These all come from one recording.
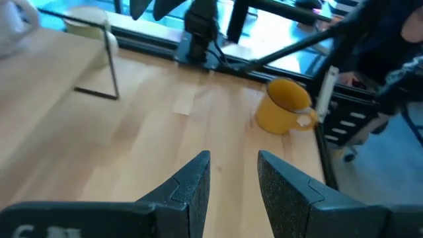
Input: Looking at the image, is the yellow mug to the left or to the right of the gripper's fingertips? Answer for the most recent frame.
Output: right
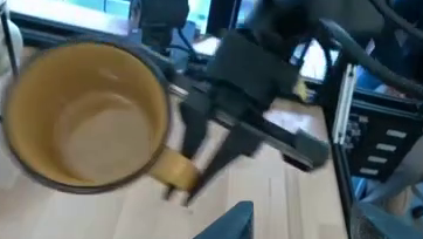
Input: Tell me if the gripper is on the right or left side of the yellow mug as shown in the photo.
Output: right
